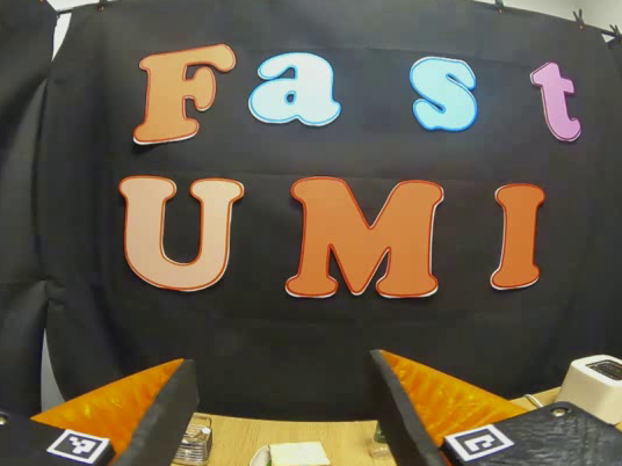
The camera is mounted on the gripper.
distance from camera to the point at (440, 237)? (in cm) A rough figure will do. 82
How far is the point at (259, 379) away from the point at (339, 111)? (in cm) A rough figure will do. 75
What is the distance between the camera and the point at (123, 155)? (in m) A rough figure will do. 0.84
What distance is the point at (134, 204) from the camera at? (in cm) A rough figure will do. 84
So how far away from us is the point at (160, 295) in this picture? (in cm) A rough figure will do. 83
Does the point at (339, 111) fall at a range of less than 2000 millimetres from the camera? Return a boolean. true
